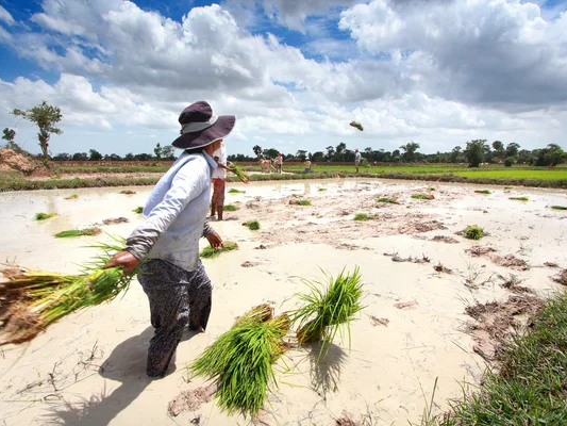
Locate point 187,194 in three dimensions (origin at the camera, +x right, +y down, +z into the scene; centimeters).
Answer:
(-61, -12, 205)

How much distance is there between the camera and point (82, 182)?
16.7 metres

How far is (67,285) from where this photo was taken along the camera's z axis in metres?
1.82

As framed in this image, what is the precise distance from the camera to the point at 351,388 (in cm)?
221

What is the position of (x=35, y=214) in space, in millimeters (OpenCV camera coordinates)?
(-6590, 42, 8621)

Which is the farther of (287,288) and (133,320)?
(287,288)

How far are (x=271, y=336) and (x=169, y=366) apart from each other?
79 cm

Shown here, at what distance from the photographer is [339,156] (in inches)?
2282

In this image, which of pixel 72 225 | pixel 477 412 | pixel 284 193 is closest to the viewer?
pixel 477 412

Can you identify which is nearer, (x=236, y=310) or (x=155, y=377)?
(x=155, y=377)

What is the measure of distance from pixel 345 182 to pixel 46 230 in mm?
17378

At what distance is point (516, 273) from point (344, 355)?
3121mm

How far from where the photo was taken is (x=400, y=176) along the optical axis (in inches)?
991

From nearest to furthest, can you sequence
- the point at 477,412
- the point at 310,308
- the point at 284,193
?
the point at 477,412, the point at 310,308, the point at 284,193

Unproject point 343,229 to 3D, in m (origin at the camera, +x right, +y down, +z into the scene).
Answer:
(1.27, 0.35, 6.92)

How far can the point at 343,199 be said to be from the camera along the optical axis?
12.4 meters

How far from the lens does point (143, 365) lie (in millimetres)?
2434

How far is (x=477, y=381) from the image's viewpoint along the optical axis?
7.42ft

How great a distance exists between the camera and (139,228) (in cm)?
178

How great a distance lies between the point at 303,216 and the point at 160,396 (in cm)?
669

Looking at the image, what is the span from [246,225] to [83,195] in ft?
33.1

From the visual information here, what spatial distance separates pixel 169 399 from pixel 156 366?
10.4 inches
